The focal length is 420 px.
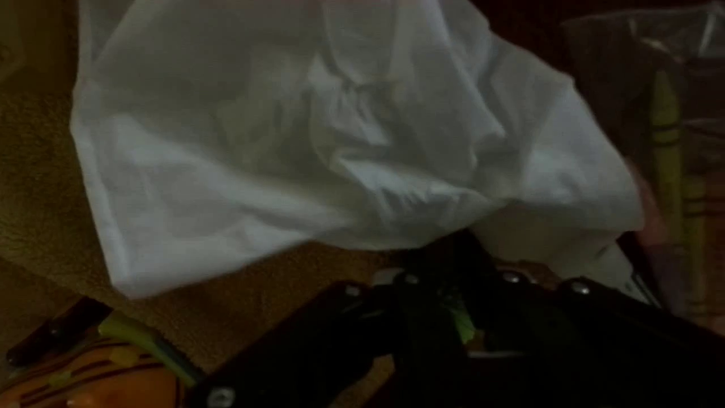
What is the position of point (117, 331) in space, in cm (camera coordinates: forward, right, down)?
(19.1, -11.4, 5.7)

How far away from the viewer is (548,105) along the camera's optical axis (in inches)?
4.58

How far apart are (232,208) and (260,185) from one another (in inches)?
0.44

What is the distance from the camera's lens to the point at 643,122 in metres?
0.146

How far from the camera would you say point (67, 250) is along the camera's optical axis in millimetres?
183

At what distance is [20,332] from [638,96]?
318 millimetres

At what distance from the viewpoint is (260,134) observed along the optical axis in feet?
0.419

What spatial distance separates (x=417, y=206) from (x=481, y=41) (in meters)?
0.050

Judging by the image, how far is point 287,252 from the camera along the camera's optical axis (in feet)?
0.625

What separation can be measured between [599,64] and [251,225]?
0.413 feet

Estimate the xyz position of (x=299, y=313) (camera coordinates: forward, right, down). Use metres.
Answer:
(0.109, -0.017, 0.028)

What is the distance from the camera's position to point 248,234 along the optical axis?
127 mm

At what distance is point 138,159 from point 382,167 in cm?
7.6

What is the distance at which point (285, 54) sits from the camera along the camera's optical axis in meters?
0.120

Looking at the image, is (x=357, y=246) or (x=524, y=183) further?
(x=357, y=246)

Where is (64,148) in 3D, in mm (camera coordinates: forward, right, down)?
(171, -124, -24)

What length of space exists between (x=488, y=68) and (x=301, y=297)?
0.133m

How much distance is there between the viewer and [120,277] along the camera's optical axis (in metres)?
0.123

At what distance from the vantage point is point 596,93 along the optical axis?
145 mm
